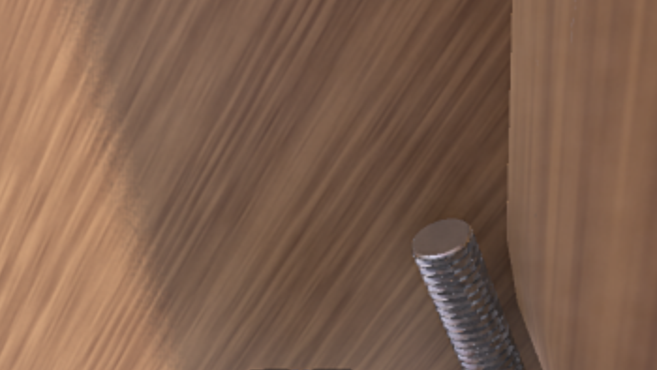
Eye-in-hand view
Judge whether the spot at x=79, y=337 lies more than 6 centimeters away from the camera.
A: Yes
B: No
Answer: A
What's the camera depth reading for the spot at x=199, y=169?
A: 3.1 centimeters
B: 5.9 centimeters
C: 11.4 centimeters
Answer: C
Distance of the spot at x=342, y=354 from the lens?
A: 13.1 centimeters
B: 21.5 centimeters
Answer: A
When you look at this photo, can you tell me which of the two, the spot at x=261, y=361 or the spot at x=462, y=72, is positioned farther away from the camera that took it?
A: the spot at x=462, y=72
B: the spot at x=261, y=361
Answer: B
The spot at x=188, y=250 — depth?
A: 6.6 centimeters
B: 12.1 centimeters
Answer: B
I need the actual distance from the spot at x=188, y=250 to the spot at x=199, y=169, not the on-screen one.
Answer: 1.5 centimeters
